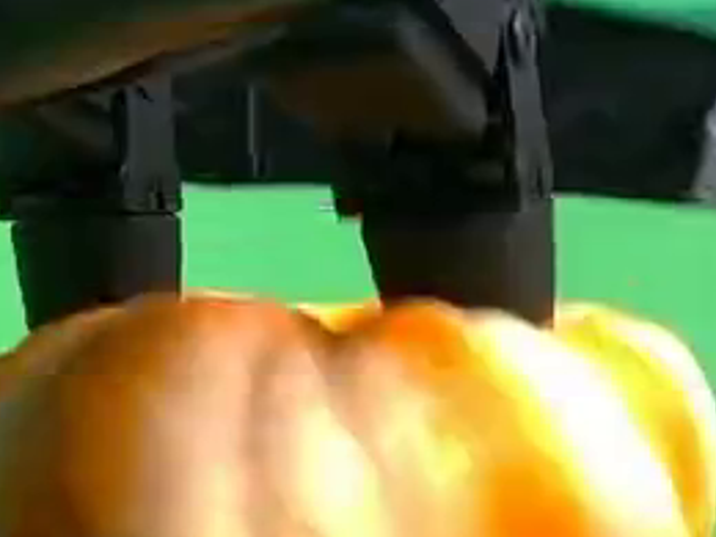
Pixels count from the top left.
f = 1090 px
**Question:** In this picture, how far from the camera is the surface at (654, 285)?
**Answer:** The camera is 45.9 centimetres from the surface at (654, 285).

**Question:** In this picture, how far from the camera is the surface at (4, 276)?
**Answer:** The camera is 37.7 centimetres from the surface at (4, 276).

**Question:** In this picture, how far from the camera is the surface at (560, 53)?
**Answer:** The camera is 77.4 centimetres from the surface at (560, 53).

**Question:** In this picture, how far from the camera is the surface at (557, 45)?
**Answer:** The camera is 77.3 centimetres from the surface at (557, 45).

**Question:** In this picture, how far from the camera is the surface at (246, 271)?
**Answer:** The camera is 40.7 centimetres from the surface at (246, 271).

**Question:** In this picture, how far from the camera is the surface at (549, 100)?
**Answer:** The camera is 79.1 centimetres from the surface at (549, 100).

